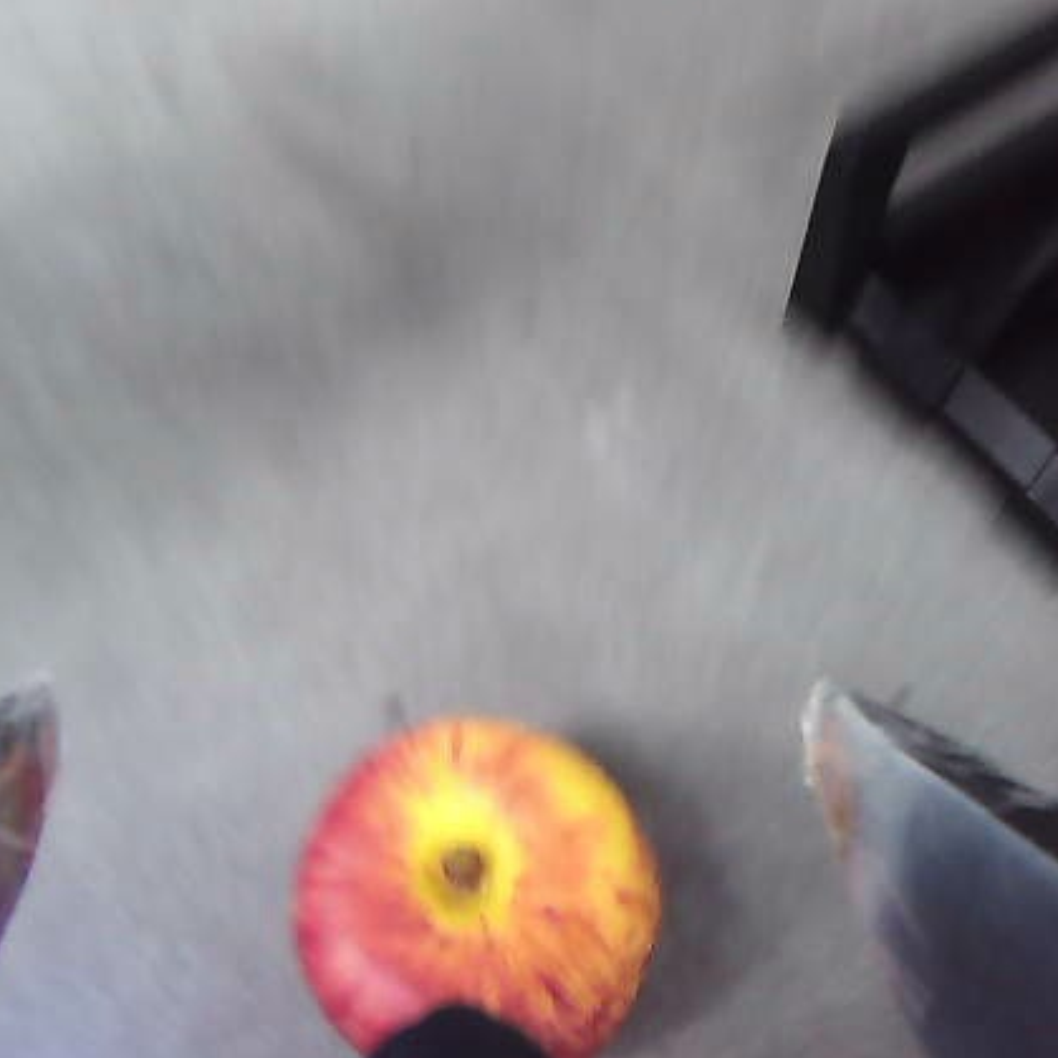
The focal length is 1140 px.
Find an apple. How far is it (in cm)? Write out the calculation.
Pixel: (478, 864)
Edge pixels: (302, 867), (657, 917)
Size in pixels = √((657 - 302)² + (917 - 867)²) = 359 px
Real size ≈ 6.7 cm
Depth = focal length × real size / size in pixels = 1140 × 6.7 / 359 = 21.3 cm
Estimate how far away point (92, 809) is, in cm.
28.3
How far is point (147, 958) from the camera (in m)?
0.27
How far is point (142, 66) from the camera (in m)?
0.39
